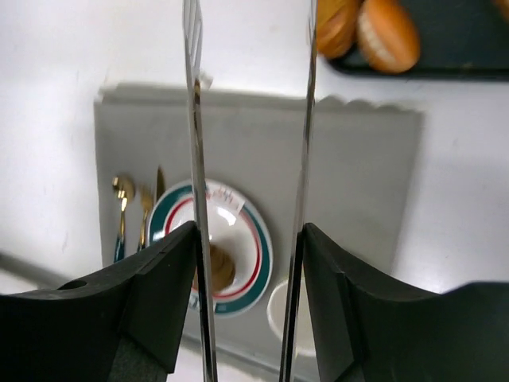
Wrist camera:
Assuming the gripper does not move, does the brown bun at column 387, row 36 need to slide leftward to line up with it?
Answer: Yes.
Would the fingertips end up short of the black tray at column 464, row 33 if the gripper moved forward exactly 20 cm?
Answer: Yes.
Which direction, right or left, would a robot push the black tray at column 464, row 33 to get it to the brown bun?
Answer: Left.
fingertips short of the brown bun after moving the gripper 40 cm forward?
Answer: No.
